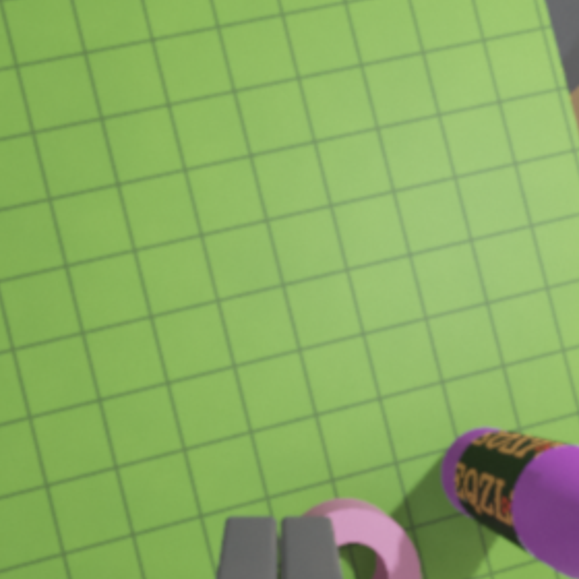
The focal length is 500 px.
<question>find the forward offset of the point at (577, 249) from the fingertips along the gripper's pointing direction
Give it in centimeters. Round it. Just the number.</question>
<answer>15</answer>
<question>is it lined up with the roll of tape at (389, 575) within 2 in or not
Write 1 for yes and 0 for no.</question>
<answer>0</answer>
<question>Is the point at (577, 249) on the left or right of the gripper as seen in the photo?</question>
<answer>right</answer>
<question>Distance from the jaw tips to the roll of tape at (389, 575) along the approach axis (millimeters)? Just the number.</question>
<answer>75</answer>
